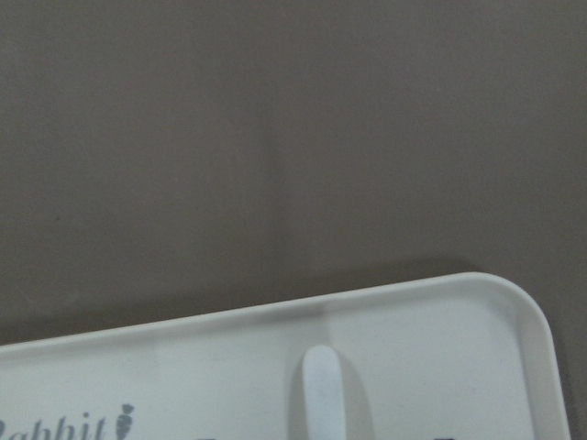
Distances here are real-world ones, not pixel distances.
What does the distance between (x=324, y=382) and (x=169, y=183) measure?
11.9 cm

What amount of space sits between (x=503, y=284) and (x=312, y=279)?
0.281 ft

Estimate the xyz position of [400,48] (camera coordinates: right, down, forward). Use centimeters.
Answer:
(5.2, -8.5, 20.7)

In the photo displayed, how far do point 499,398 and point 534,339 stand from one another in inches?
1.24

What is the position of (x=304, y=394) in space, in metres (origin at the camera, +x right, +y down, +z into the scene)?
(0.005, 0.079, 0.197)

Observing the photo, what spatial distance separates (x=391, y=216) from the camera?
7.98 inches

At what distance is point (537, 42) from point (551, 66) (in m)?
0.013

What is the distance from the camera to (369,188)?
8.02 inches

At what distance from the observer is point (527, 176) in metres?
0.203

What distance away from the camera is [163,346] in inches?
7.82

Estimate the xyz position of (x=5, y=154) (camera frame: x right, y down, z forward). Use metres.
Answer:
(-0.140, -0.033, 0.207)

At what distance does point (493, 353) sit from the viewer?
0.197 metres

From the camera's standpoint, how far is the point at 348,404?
0.642ft

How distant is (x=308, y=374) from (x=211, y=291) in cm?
5.9

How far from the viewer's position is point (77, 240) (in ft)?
0.668

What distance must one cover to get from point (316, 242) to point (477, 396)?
0.334ft

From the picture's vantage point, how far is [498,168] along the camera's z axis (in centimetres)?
20.3

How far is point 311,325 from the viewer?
7.82 inches
